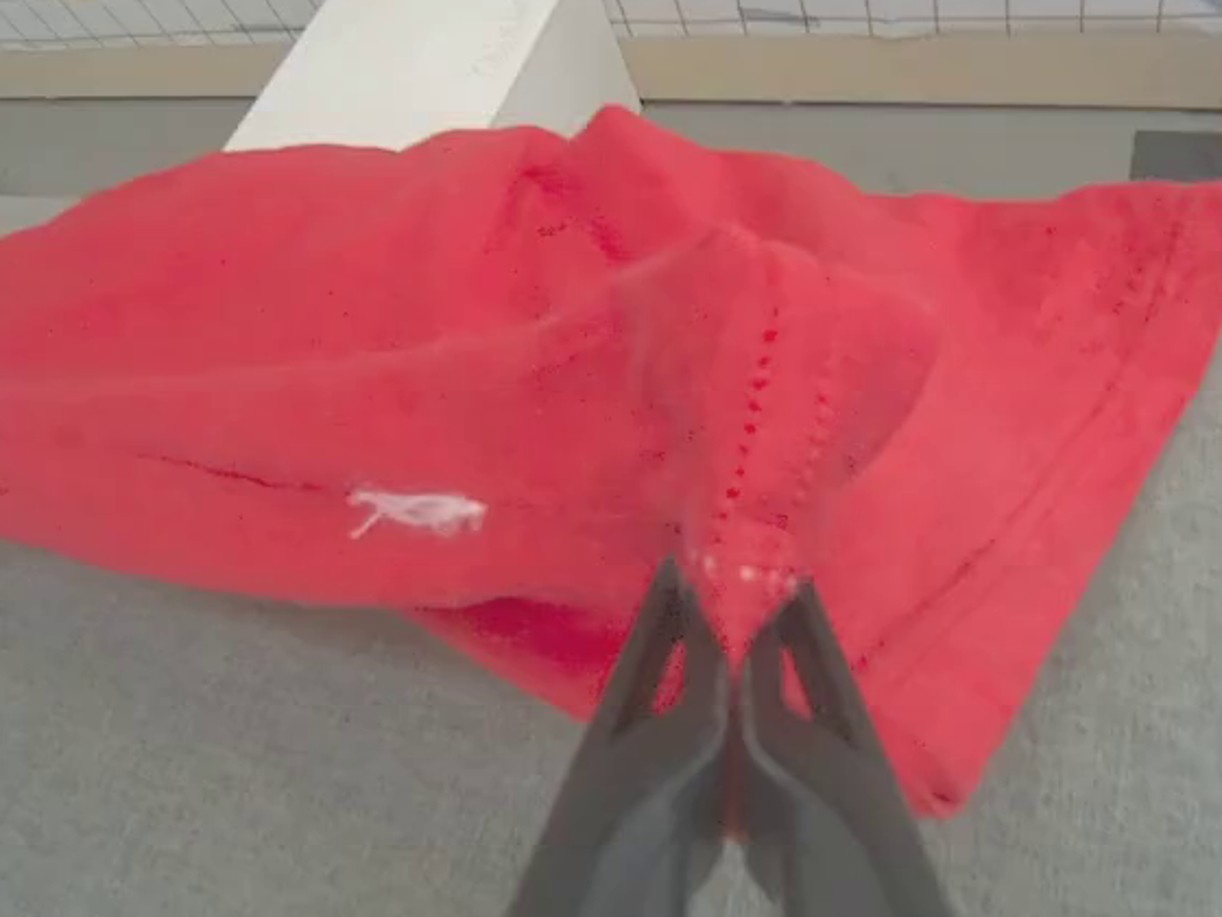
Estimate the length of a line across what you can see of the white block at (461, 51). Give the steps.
Actual size ≈ 26.5 cm
Edge pixels: (287, 58), (617, 45)
Size in pixels = √((617 - 287)² + (58 - 45)²) = 330 px
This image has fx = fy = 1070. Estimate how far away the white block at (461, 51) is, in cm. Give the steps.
Distance = focal length × actual size / size in pixels = 1070 × 26.5 / 330 = 85.9 cm
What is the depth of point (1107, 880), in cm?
19.8
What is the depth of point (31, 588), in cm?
30.3
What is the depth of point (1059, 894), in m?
0.199
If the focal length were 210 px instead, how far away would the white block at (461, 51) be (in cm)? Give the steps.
Distance = focal length × actual size / size in pixels = 210 × 26.5 / 330 = 16.9 cm
